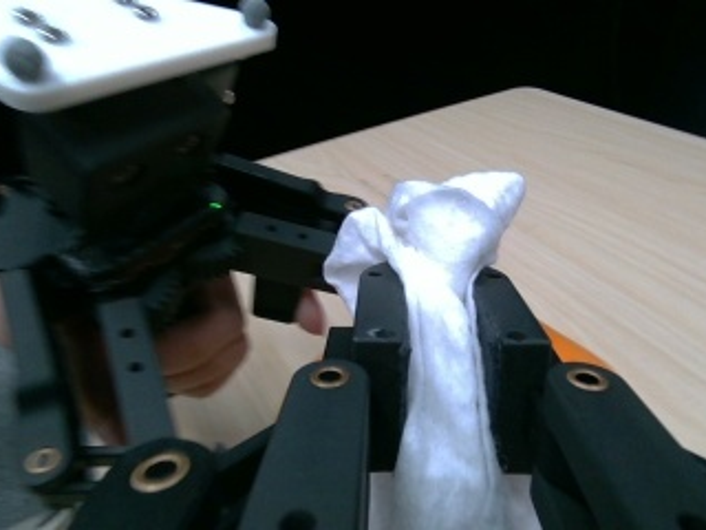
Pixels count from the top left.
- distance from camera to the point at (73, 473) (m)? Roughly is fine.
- about 0.11 meters
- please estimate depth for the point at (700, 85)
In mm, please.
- about 1362 millimeters
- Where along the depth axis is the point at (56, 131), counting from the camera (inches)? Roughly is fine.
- about 5 inches
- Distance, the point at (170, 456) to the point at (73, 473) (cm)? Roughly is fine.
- about 7 centimeters
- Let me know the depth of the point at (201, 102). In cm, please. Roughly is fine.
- about 14 centimeters
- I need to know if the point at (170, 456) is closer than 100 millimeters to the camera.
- yes
